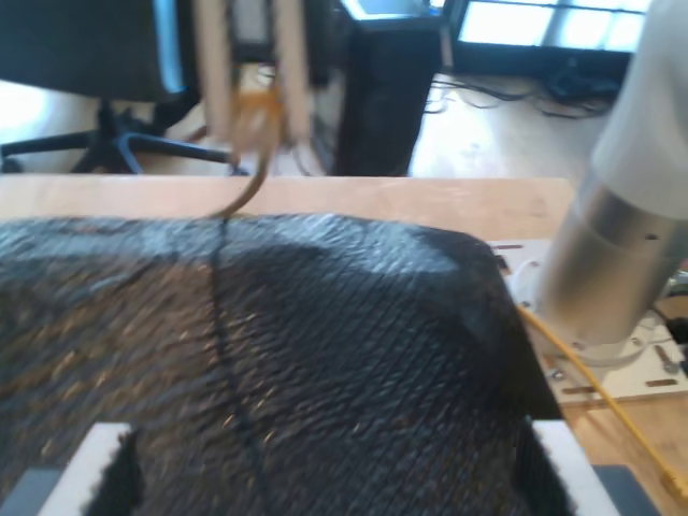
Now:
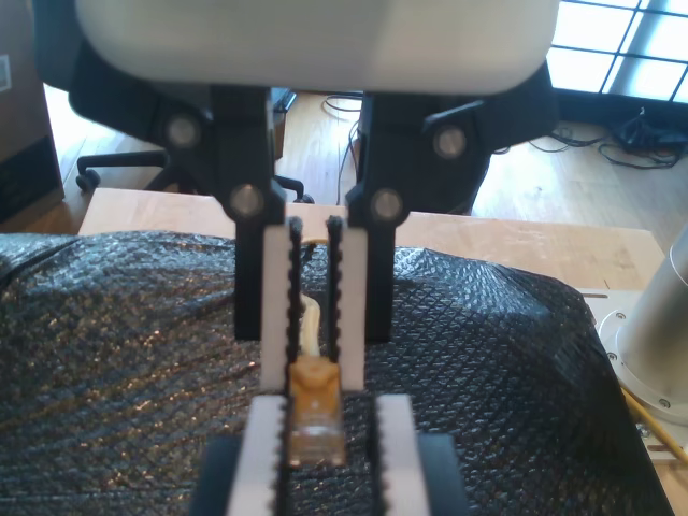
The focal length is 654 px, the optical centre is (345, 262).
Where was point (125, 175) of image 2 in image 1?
[49, 160]
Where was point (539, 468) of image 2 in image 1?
[447, 423]
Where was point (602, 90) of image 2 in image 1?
[535, 43]
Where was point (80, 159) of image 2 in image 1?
[3, 147]
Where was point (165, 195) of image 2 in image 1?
[69, 177]
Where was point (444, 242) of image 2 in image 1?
[362, 206]
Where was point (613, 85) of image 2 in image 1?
[544, 37]
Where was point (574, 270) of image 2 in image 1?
[491, 224]
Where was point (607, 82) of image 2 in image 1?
[540, 34]
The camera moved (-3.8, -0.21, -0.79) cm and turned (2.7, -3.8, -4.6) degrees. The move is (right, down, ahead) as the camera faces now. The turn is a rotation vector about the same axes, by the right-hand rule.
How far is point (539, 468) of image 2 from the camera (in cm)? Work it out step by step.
Same point in image 1: (447, 423)
Lens distortion: small
With the camera's turn undone = (447, 423) rotated by (-2.7, 3.8, 4.6) degrees = (479, 468)
Shift in x = 479 − 539 = -60 px
Pixels from centre = 479 − 345 = 134 px
Depth = (focal length × move right − pixels from centre × move ahead) / shift = (654 × (-3.8) − 134 × (-0.79)) / (-60) = (-2485.2 − (-105.86)) / (-60) = -2379.34 / (-60) = 39.7 cm
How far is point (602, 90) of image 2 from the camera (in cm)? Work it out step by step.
Same point in image 1: (535, 43)
Lens distortion: small
With the camera's turn undone = (535, 43) rotated by (-2.7, 3.8, 4.6) degrees = (596, 90)
Shift in x = 596 − 602 = -6 px, too small to triangulate
Estimated depth ≈ 258.2 cm
